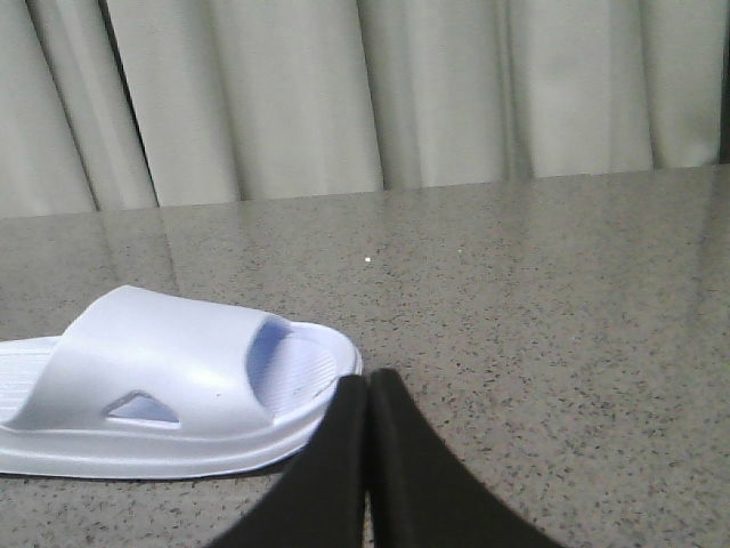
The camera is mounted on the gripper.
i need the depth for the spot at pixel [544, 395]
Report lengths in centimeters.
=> 26.3 centimeters
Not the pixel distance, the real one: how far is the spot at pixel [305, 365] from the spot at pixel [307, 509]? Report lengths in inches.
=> 8.3 inches
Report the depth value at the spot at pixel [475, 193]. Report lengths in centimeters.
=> 58.1 centimeters
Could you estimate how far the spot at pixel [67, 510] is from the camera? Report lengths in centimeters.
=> 22.7 centimeters
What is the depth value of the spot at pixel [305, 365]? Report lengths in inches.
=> 10.9 inches
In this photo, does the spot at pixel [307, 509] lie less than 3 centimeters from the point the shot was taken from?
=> No
